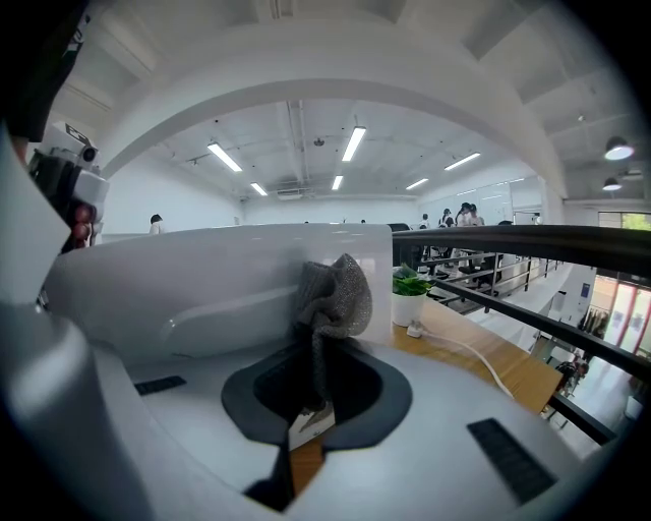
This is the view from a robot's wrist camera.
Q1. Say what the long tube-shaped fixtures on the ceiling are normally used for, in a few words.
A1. Lighting the room.

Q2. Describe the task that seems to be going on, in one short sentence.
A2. A gripper seems to be holding or moving a piece of grey fabric.

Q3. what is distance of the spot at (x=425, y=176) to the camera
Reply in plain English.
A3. 15 ft from the camera.

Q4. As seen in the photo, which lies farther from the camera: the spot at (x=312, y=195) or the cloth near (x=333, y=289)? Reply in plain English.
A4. The spot at (x=312, y=195) is more distant.

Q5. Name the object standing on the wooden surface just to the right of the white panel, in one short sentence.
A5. It is a green leafy plant in a white pot.

